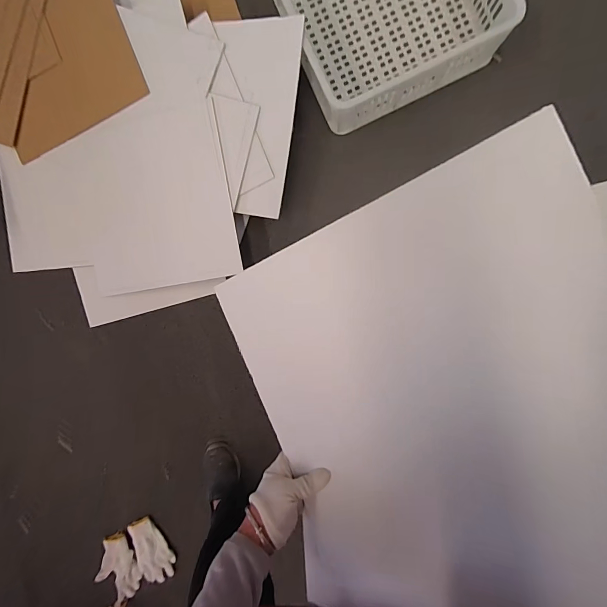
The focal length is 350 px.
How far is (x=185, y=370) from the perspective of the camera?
0.915m

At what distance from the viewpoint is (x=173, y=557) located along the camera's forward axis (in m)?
0.949

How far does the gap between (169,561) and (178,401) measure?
0.446m

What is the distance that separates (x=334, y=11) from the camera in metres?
0.819

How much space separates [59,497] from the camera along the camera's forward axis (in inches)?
38.85

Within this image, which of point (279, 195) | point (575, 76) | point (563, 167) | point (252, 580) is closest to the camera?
point (563, 167)

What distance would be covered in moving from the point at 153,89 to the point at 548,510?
1.031 m

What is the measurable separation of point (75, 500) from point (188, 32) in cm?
123.4

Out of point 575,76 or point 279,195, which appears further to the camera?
point 575,76

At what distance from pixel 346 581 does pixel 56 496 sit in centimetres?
94.1

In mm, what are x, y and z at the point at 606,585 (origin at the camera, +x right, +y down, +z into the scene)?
(290, 270, 337)

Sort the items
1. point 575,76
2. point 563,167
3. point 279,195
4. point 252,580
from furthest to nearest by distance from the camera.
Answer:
point 575,76
point 279,195
point 252,580
point 563,167

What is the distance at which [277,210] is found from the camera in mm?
778

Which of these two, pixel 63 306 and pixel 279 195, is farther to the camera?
pixel 63 306

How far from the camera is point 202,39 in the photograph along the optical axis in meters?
0.776

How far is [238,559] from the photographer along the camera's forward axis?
1.250ft

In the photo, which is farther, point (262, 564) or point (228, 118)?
point (228, 118)

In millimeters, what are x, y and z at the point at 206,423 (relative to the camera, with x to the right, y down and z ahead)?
(-254, 315, 922)

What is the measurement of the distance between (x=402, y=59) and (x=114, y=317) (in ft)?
3.087

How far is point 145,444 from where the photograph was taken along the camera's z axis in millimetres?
947

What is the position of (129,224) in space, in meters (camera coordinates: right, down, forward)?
(-0.437, -0.198, 0.882)

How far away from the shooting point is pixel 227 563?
0.377 m

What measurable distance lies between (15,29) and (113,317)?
704 millimetres
